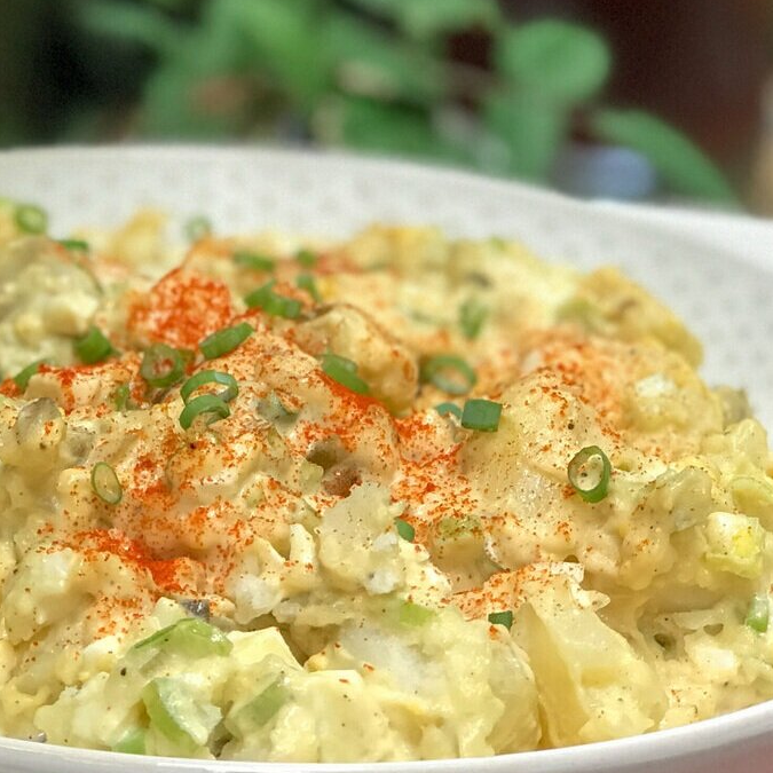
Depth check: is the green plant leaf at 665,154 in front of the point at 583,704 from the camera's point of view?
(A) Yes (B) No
(B) No

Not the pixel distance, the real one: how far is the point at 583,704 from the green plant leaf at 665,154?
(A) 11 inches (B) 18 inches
(A) 11 inches

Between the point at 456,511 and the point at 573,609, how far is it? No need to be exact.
1 inch.

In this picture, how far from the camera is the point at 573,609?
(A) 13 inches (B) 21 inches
(A) 13 inches

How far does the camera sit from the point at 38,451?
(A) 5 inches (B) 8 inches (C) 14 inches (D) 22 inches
(C) 14 inches

